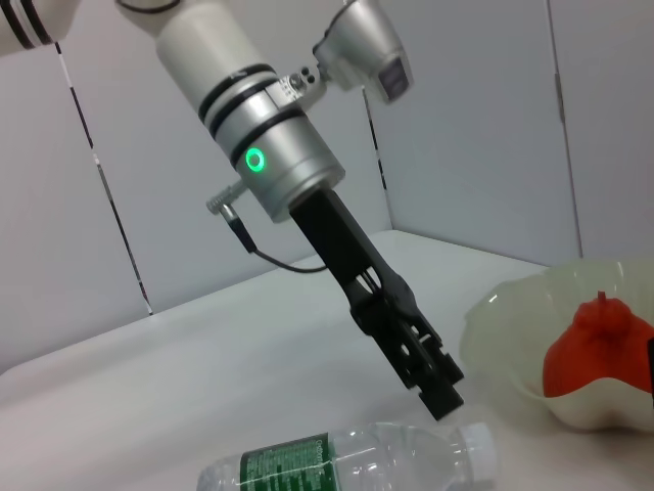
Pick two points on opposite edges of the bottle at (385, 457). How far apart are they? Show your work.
True size: about 15.9 cm
Endpoints: (232, 457), (496, 457)
Size in pixels = 496 - 232 = 264 px
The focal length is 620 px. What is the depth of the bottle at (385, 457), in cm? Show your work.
Distance = focal length * true size / size in pixels = 620 * 15.9 / 264 = 37.3 cm
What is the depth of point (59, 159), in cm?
81.9
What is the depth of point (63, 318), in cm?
85.5
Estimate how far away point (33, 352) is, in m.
0.848
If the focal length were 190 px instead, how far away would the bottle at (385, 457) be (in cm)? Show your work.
Distance = focal length * true size / size in pixels = 190 * 15.9 / 264 = 11.4 cm
